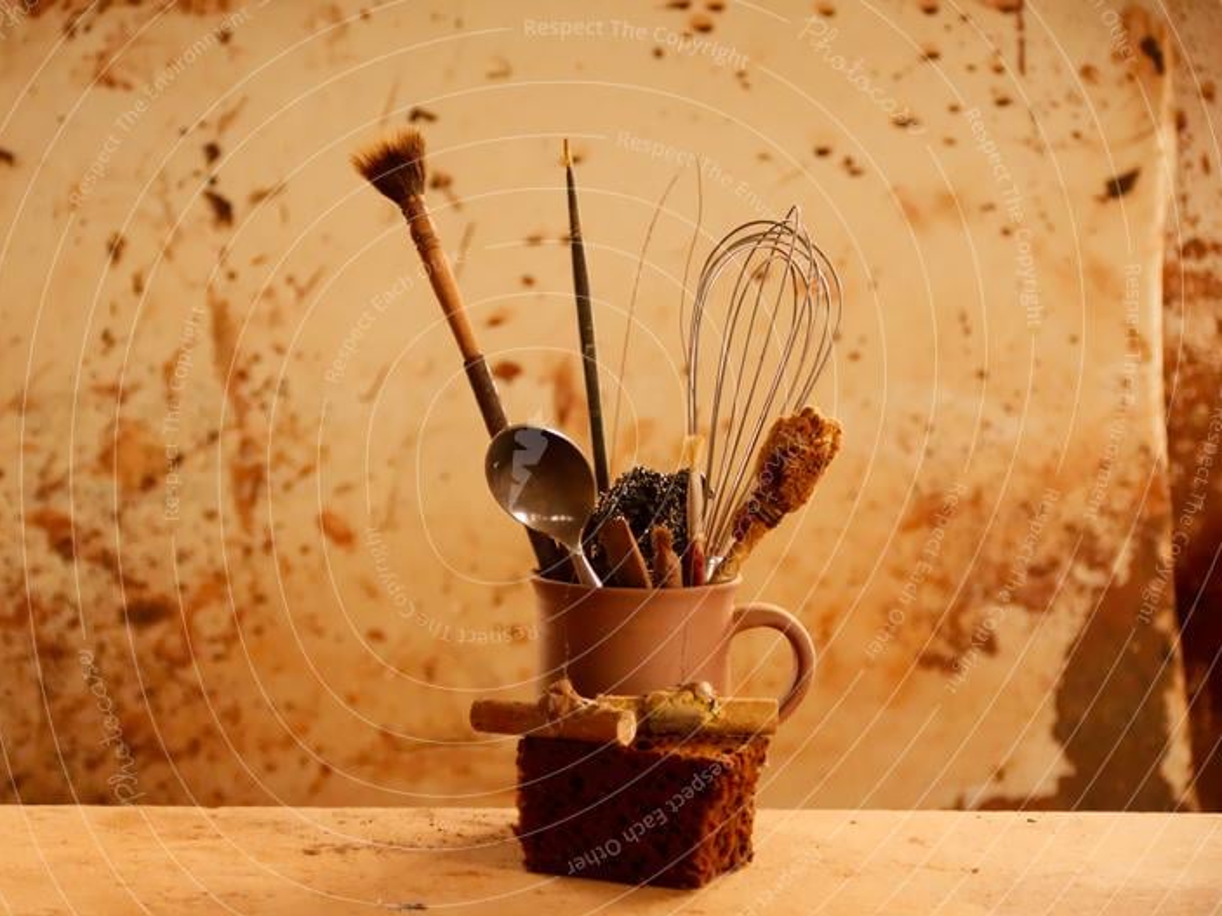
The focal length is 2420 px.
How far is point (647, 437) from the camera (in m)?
1.212
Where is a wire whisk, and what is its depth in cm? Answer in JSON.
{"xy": [753, 357], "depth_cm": 120.5}
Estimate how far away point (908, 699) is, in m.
1.241
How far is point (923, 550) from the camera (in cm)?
123.0
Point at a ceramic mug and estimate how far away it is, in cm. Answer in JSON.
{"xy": [657, 637], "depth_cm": 90.2}
